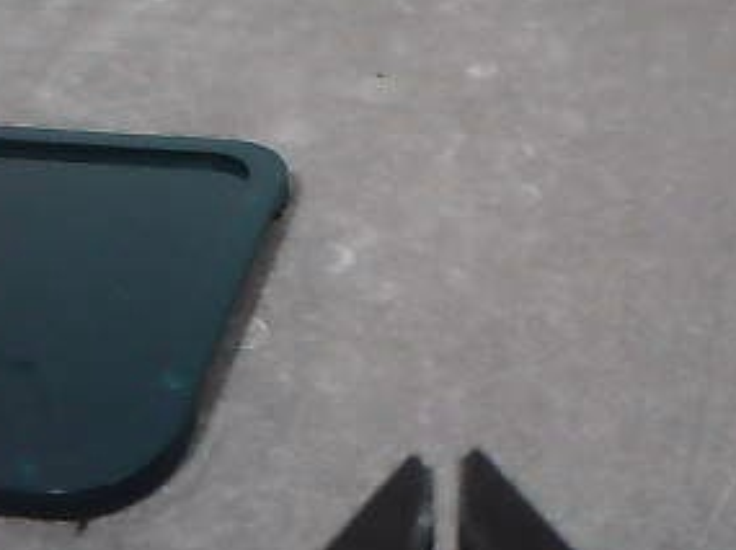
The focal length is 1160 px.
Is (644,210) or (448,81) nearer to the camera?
(644,210)

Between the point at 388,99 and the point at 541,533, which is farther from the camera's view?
the point at 388,99

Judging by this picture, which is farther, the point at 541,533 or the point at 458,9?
the point at 458,9

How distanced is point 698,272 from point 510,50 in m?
0.163

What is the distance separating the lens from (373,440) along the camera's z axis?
0.296m

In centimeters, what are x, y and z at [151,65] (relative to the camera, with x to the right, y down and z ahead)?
(-8.7, -8.4, 46.8)

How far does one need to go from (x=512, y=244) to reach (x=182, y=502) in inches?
5.40

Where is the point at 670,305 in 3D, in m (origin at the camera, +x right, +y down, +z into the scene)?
(0.089, 0.009, 0.338)

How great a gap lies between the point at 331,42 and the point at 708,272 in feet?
0.665

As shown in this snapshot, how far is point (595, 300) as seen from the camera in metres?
0.340

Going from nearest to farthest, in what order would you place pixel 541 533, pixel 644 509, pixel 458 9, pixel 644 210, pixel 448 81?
pixel 541 533 < pixel 644 509 < pixel 644 210 < pixel 448 81 < pixel 458 9

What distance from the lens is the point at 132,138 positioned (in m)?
0.406

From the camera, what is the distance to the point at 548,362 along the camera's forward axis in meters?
0.319

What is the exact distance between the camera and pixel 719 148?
411mm

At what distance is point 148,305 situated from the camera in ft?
1.101

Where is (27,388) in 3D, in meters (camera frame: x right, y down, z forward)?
(-0.087, 0.029, 0.308)

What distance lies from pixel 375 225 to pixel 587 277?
70 mm

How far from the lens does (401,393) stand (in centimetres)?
31.0

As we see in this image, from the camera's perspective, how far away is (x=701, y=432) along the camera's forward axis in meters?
0.296

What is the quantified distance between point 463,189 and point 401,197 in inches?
0.84

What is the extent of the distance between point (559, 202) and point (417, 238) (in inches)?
2.05

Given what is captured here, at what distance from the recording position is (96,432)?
29.5 cm

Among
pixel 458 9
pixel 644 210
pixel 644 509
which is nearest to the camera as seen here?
pixel 644 509
